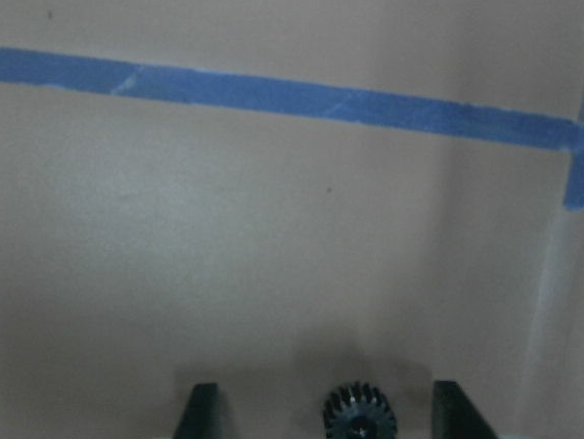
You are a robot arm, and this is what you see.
Question: Say the depth of pixel <307, 115>.
[1] 0.066 meters
[2] 0.031 meters
[3] 0.298 meters
[4] 0.140 meters
Answer: 4

Question: Give me the depth of pixel <8, 415>.
[1] 0.294 meters
[2] 0.148 meters
[3] 0.209 meters
Answer: 2

Question: Looking at this photo, what's the depth of pixel <408, 108>?
[1] 0.141 meters
[2] 0.250 meters
Answer: 1

Question: At what distance from the camera does pixel <266, 174> appear?
[1] 0.305 meters
[2] 0.066 meters
[3] 0.142 meters
Answer: 3

Question: What depth does the camera see pixel <81, 293> at?
[1] 0.145 meters
[2] 0.079 meters
Answer: 1

Question: Can you tell how far pixel <2, 166> is from the camera?
[1] 0.140 meters
[2] 0.087 meters
[3] 0.227 meters
Answer: 1

Question: How much distance lies between pixel <307, 115> and pixel <8, 415>, point to point?
[1] 0.086 meters
[2] 0.318 meters
[3] 0.206 meters
[4] 0.133 meters
Answer: 4

